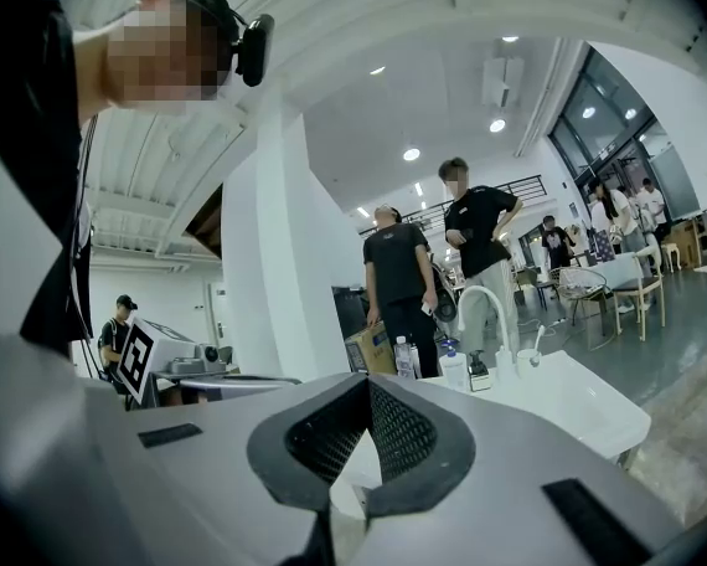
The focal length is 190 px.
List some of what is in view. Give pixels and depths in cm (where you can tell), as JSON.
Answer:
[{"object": "faucet", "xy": [504, 359], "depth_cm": 48.5}, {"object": "thin white toothbrush", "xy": [538, 336]}]

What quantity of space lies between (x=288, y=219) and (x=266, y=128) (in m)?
0.74

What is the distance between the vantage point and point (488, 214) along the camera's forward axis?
3.617 ft

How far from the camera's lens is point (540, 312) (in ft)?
7.14

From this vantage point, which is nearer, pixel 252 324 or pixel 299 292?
pixel 299 292

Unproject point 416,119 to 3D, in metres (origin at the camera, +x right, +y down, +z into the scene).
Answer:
(1.611, -4.462, 3.970)

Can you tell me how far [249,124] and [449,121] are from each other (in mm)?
5501

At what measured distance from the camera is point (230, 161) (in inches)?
54.43

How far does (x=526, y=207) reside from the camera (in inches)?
169.22

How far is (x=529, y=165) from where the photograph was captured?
13.386ft

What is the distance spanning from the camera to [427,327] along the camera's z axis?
119.3 cm

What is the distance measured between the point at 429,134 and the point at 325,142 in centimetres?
307.1

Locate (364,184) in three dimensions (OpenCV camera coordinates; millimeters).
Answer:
(346, -3637, 6440)

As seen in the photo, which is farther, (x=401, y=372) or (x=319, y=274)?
(x=319, y=274)

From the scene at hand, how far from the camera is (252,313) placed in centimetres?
142.2

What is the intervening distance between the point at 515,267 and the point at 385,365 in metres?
3.87

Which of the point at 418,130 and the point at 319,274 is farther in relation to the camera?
the point at 418,130

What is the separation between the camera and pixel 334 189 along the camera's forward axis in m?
6.71
